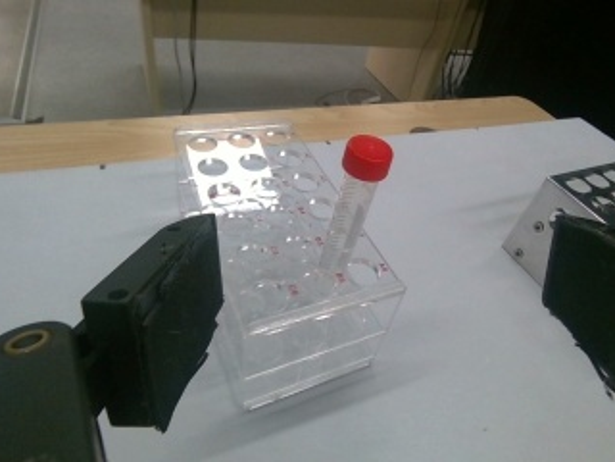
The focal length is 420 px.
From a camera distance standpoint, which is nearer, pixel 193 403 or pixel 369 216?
pixel 193 403

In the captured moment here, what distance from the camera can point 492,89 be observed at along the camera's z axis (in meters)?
1.41

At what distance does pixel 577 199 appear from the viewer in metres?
0.27

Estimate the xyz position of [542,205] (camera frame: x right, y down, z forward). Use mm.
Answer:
(173, -19, 293)

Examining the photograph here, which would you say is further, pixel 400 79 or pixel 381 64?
pixel 381 64

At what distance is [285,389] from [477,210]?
243mm

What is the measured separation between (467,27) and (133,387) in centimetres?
190.3

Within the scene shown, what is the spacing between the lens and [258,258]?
0.20 metres

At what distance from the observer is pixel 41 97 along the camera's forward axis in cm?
162.1

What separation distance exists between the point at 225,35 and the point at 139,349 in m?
1.51

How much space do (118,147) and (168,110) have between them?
1.33 meters

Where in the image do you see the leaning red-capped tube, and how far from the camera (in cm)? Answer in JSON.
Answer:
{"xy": [356, 205], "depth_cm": 18.8}

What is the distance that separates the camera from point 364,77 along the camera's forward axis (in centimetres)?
222.0

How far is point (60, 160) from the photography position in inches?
14.48

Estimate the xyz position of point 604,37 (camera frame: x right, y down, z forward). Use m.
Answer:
(0.772, -0.503, 1.017)

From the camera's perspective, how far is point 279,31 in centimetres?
144.9

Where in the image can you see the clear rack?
(287,289)

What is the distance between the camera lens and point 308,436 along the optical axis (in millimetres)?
211
